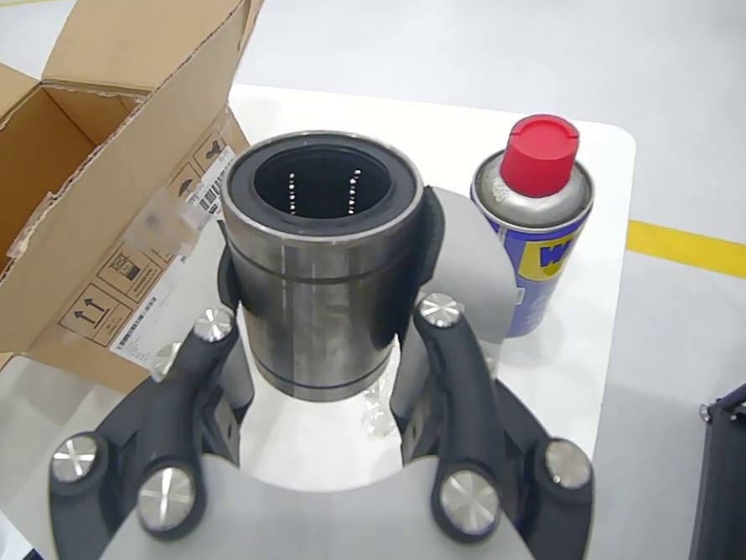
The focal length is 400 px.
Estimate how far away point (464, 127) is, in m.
0.481
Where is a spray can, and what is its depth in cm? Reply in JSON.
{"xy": [533, 189], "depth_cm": 20.2}
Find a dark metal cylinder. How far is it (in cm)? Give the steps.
Location: (309, 193)
Edges: (322, 132), (322, 400)
Size in pixels = 400 - 132 = 268 px
True size ≈ 7.8 cm
Depth = focal length · true size / size in pixels = 400 · 7.8 / 268 = 11.6 cm
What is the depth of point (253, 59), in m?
2.147
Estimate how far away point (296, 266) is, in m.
0.089
